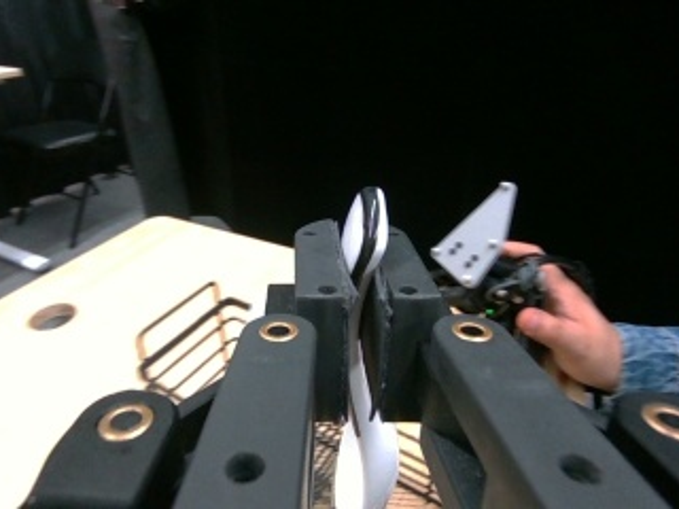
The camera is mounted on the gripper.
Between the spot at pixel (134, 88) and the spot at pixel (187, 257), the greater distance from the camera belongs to the spot at pixel (134, 88).
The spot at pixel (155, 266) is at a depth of 0.574 metres.
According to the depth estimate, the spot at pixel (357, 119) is 1.114 metres from the camera.
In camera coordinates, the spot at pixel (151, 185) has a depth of 1.514 metres.
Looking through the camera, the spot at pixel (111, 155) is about 2.451 metres away.
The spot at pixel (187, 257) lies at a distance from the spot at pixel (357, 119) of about 0.662 metres.
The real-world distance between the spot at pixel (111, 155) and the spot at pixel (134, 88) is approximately 1.272 metres.
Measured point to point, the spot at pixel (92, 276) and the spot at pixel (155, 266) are 0.077 metres apart.
